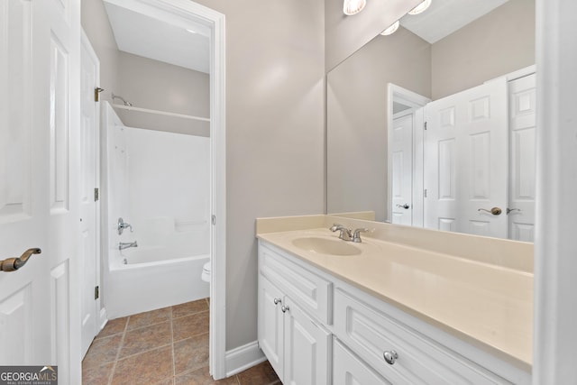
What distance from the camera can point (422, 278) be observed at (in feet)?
2.49

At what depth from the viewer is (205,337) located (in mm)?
1614

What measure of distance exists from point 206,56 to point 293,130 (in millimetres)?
1939

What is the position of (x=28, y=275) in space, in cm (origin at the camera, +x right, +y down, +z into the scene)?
(-77, 25, 67)

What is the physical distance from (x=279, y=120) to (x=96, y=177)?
1.37m

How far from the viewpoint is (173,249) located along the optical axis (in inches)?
110

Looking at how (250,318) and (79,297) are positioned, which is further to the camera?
(250,318)

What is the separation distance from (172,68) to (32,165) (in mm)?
2712

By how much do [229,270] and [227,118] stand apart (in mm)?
905

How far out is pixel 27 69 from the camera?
66 centimetres

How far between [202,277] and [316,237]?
123 cm

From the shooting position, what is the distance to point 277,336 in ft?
3.78

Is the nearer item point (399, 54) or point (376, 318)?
point (376, 318)

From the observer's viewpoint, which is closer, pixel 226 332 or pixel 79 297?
pixel 79 297

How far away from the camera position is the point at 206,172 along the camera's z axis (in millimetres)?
3086

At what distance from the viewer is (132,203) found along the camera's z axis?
2.63 meters

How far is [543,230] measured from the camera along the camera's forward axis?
24 cm

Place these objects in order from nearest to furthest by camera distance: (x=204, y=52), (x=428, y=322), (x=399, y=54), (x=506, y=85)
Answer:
(x=428, y=322), (x=506, y=85), (x=399, y=54), (x=204, y=52)

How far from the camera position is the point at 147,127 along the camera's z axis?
2.77m

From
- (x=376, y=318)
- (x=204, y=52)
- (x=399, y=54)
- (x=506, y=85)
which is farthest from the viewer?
(x=204, y=52)

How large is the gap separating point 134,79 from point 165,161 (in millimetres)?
984

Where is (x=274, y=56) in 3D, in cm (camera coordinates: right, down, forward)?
(-9, -90, 148)

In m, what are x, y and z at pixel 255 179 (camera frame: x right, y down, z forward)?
(-0.21, -0.08, 1.42)
